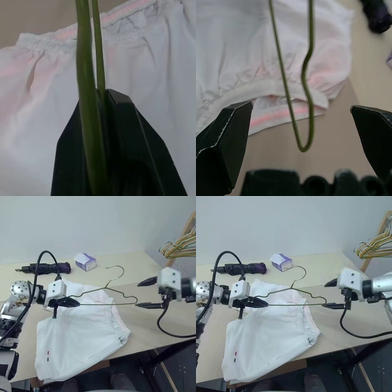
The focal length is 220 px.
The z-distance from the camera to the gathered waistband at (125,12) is 0.274 m.
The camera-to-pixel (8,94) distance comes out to 0.235 m.
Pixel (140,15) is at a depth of 0.262 m.
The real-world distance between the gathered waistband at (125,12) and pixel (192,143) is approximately 0.173 m.
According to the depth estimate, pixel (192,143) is 0.190 m from the camera.
